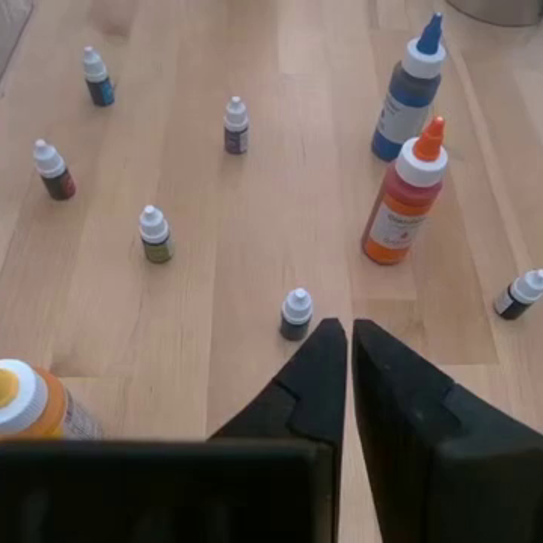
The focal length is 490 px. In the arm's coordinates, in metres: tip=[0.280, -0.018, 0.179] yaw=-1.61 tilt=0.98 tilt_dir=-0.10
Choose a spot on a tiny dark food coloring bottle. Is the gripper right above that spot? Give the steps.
Tiny dark food coloring bottle: at (525, 291)
Going straight down, the gripper lands at: (281, 508)
Error right in the picture ≈ 0.150 m
Error up in the picture ≈ 0.122 m
Picture right, in the arm's axes = (cos(yaw), sin(yaw)) = (cos(-1.61), sin(-1.61)) = (-0.039, -0.999)
Picture up, in the arm's axes = (-sin(yaw), cos(yaw)) = (0.999, -0.039)
Move = error right × picture right + error up × picture up = 0.150 × (-0.039, -0.999) + 0.122 × (0.999, -0.039) = (0.116, -0.155) m
Target = tip + move = (0.280, -0.018) + (0.116, -0.155) = (0.396, -0.173) m
Length of the move = √(0.116² + (-0.155)²) = 0.194 m
Lined up (within 0.02 m)? 0.194 ≥ 0.02, so no
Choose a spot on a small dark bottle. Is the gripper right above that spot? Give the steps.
Small dark bottle: at (56, 175)
Going straight down, the gripper lands at: (281, 508)
Error right in the picture ≈ -0.164 m
Error up in the picture ≈ 0.200 m
Picture right, in the arm's axes = (cos(yaw), sin(yaw)) = (cos(-1.61), sin(-1.61)) = (-0.039, -0.999)
Picture up, in the arm's axes = (-sin(yaw), cos(yaw)) = (0.999, -0.039)
Move = error right × picture right + error up × picture up = -0.164 × (-0.039, -0.999) + 0.200 × (0.999, -0.039) = (0.206, 0.156) m
Target = tip + move = (0.280, -0.018) + (0.206, 0.156) = (0.486, 0.138) m
Length of the move = √(0.206² + 0.156²) = 0.258 m
Lined up (within 0.02 m)? 0.258 ≥ 0.02, so no
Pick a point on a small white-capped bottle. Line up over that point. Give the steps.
Small white-capped bottle: at (156, 234)
Going straight down, the gripper lands at: (281, 508)
Error right in the picture ≈ -0.086 m
Error up in the picture ≈ 0.150 m
Picture right, in the arm's axes = (cos(yaw), sin(yaw)) = (cos(-1.61), sin(-1.61)) = (-0.039, -0.999)
Picture up, in the arm's axes = (-sin(yaw), cos(yaw)) = (0.999, -0.039)
Move = error right × picture right + error up × picture up = -0.086 × (-0.039, -0.999) + 0.150 × (0.999, -0.039) = (0.153, 0.080) m
Target = tip + move = (0.280, -0.018) + (0.153, 0.080) = (0.433, 0.062) m
Length of the move = √(0.153² + 0.080²) = 0.173 m
Lined up to begin with (within 0.02 m)? 0.173 ≥ 0.02, so no
